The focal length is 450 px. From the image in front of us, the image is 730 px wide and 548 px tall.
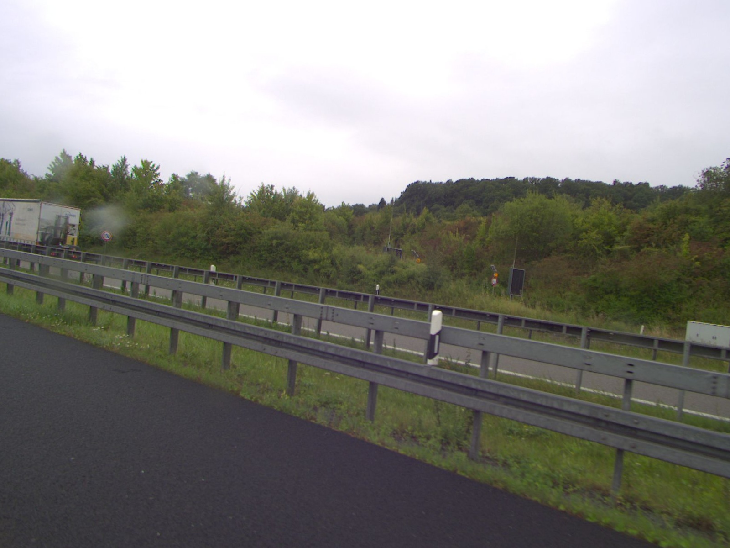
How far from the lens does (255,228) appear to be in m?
31.9

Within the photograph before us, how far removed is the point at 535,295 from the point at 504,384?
38.7 meters

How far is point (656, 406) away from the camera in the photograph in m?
6.83

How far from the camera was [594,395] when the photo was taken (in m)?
6.80

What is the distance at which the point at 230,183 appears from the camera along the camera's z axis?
35.3m

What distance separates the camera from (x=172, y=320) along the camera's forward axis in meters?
7.00

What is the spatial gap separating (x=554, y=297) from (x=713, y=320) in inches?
509

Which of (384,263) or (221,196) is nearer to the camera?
(384,263)

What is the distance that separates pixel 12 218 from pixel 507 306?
35.0 meters

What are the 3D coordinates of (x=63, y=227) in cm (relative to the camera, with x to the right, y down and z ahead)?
(-2062, -305, 3156)

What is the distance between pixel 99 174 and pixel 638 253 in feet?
180

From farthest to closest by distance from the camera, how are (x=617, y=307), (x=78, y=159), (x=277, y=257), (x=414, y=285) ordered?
(x=78, y=159) > (x=617, y=307) > (x=277, y=257) > (x=414, y=285)

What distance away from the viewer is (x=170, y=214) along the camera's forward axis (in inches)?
1473

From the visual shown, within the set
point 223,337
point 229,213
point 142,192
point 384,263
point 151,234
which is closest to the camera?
point 223,337

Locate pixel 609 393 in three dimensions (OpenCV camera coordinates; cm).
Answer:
(381, 180, 686)

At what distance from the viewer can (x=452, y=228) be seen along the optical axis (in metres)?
68.9

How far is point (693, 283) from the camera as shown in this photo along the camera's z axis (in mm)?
35397

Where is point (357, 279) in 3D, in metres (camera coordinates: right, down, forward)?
(-0.43, 0.34, 25.94)

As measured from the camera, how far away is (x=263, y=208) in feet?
113

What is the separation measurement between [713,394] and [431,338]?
8.08 ft

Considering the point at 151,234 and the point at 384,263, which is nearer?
the point at 384,263

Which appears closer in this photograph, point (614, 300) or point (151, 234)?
point (614, 300)

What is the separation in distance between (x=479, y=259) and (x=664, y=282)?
22167mm
